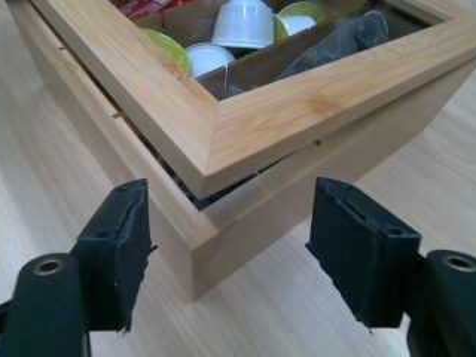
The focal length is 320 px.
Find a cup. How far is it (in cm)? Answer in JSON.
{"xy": [244, 26], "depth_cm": 21.9}
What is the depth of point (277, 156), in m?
0.123
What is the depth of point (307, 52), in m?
0.213
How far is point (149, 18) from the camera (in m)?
0.212
